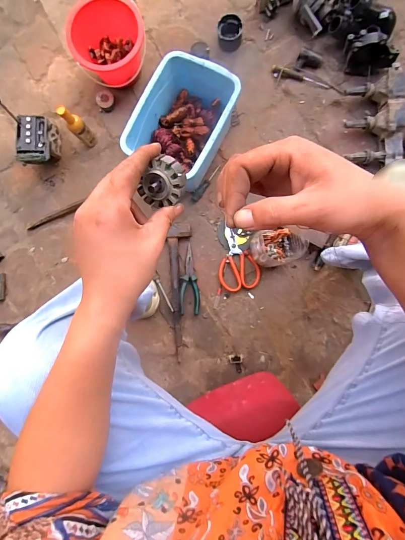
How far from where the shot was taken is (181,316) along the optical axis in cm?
77.8

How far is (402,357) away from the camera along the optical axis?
1.075ft

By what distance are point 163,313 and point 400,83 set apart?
799 mm

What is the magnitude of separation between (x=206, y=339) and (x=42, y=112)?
2.531 ft

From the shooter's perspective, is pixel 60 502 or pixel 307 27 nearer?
pixel 60 502

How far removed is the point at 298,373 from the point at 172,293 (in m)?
0.393

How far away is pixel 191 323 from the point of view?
786mm

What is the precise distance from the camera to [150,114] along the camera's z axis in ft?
2.293

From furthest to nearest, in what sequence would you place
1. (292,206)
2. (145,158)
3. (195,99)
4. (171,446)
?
(195,99), (171,446), (145,158), (292,206)

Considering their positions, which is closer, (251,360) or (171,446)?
(171,446)

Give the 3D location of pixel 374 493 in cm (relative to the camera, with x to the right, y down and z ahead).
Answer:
(16.0, 20.9, 27.3)

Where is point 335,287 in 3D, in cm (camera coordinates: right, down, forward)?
(34.0, 4.6, 75.1)

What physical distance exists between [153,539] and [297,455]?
0.176 m

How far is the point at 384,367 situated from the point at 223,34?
853mm

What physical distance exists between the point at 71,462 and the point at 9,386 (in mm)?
104

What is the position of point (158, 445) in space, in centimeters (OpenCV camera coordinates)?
(-5.6, 22.4, 37.5)

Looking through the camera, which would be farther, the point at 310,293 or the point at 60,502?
the point at 310,293

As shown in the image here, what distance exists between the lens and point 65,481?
0.874 feet

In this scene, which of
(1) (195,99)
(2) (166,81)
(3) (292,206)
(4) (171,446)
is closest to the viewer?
(3) (292,206)

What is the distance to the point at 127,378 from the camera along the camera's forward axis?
368mm

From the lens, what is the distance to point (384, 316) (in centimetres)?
36.5

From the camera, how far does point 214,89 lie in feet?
2.271

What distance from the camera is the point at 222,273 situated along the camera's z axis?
2.559 feet
